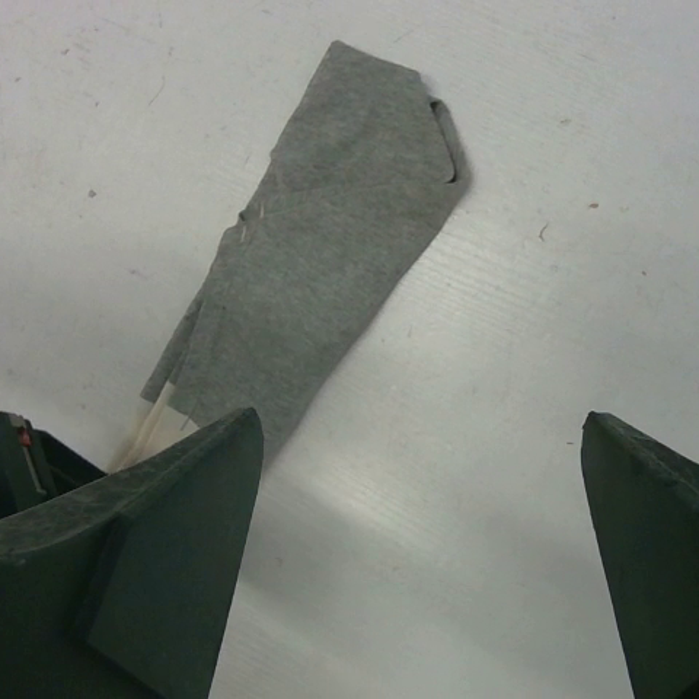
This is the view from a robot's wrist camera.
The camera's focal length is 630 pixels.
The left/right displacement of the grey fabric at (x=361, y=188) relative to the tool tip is 3 cm to the left.
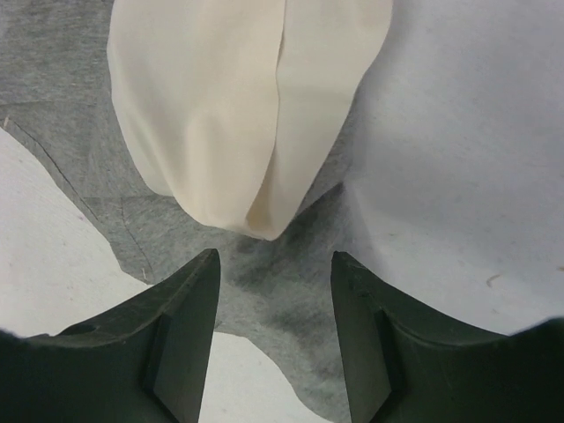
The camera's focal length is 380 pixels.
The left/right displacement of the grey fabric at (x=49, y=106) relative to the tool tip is 12 cm to the left.
